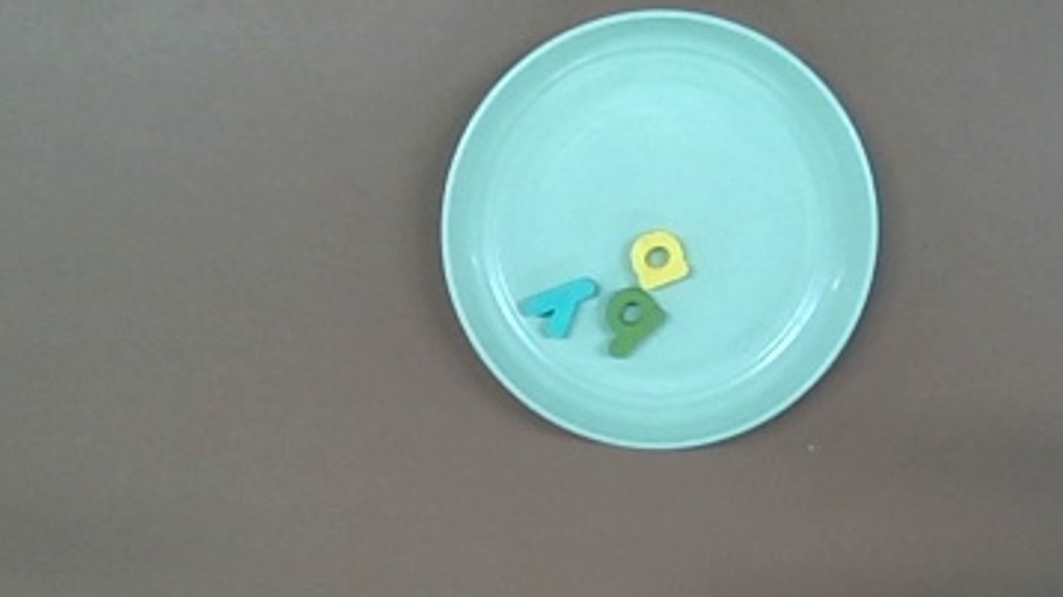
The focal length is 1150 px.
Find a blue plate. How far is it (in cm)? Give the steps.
Position in the image: (660, 120)
Endpoints: (443, 230), (877, 230)
Size in the image = 877 - 443 = 434 px
Real size ≈ 19.7 cm
Distance from the camera = focal length * real size / size in the image = 1150 * 19.7 / 434 = 52.2 cm
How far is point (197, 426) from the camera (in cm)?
57.2
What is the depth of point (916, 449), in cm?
56.9
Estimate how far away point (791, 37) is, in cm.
52.7
